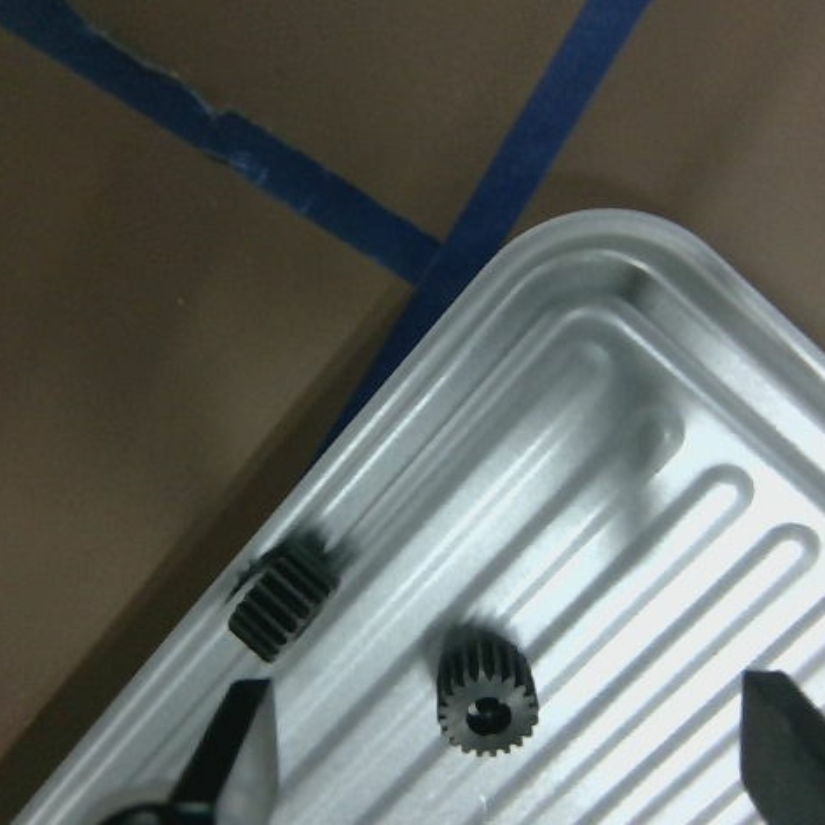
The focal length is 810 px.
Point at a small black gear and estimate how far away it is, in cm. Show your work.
Pixel: (485, 680)
Edges: (487, 631), (487, 752)
Apparent span = 752 − 631 = 121 px
True span ≈ 2.5 cm
Depth = focal length × true span ÷ apparent span = 810 × 2.5 ÷ 121 = 16.7 cm
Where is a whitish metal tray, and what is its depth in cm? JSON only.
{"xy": [612, 467], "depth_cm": 16.9}
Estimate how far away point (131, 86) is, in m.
0.15
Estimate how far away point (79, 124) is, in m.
0.15
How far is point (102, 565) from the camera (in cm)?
17.7
